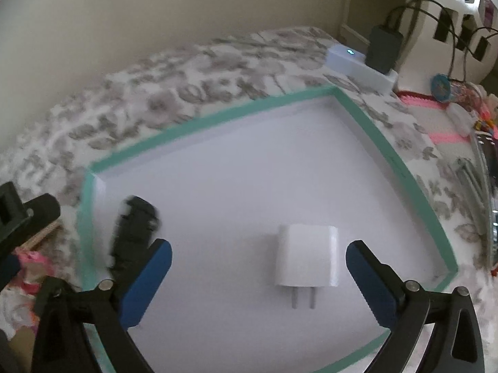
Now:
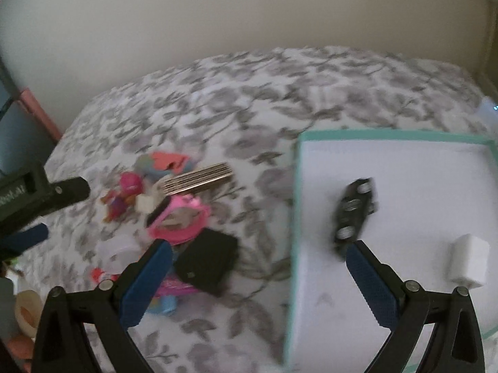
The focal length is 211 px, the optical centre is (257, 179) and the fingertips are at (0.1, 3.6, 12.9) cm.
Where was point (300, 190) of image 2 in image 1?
[88, 226]
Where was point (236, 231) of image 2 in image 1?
[69, 272]
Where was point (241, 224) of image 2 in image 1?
[71, 265]
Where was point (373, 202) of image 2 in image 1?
[155, 218]
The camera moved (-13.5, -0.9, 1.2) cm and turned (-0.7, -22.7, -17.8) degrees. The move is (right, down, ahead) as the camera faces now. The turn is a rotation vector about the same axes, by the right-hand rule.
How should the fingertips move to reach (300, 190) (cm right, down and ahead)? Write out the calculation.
In image 1: (88, 226)
Lens distortion: too large to triangulate
Estimated depth ≈ 19.0 cm
Right of the camera ≈ 4.0 cm
Down from the camera ≈ 1.1 cm
Offset = (right, down, depth) - fingertips = (4.0, 1.1, 19.0) - (0.1, 3.6, 12.9) = (3.9, -2.5, 6.1) cm
Is that point where the fingertips would close? no
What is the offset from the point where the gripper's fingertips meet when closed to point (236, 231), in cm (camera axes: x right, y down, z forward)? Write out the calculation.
In image 1: (69, 272)
Lens distortion: too large to triangulate
Estimated depth ≈ 20.5 cm
Right of the camera ≈ -2.1 cm
Down from the camera ≈ 5.2 cm
Offset = (right, down, depth) - fingertips = (-2.1, 5.2, 20.5) - (0.1, 3.6, 12.9) = (-2.2, 1.6, 7.6) cm
Is that point where the fingertips would close? no
